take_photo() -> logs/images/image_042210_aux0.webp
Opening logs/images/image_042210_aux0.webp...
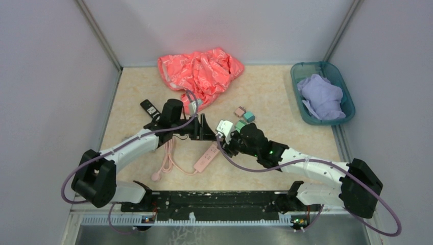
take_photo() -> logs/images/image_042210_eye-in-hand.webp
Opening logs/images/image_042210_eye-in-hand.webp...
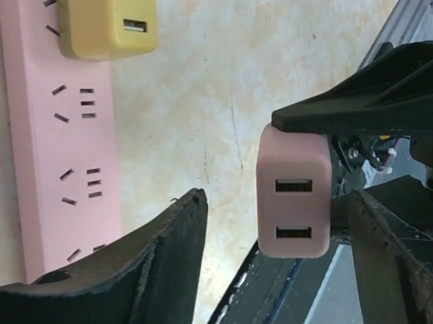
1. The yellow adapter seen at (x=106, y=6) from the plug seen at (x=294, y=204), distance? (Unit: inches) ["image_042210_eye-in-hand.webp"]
4.6 inches
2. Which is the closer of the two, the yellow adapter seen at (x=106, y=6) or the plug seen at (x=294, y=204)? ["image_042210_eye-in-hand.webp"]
The plug
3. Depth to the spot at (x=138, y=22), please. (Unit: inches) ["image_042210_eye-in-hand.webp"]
7.5 inches
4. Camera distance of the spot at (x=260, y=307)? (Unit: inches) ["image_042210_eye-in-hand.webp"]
14.9 inches
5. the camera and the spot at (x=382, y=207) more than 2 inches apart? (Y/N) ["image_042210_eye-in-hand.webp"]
Y
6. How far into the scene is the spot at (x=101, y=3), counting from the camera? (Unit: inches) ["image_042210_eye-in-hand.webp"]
7.1 inches
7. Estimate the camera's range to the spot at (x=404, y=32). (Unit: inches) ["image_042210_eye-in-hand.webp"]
23.1 inches
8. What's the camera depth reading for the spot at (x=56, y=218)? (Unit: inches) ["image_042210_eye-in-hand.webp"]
8.5 inches
